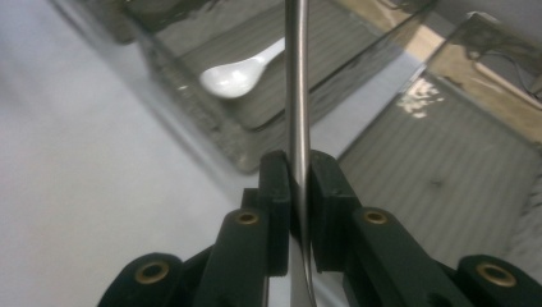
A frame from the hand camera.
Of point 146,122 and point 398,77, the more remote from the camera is point 398,77.
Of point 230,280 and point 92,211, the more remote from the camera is point 92,211.
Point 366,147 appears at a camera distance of 26.4 cm.
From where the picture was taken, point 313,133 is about 26.6 cm away.
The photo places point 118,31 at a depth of 27.5 cm.
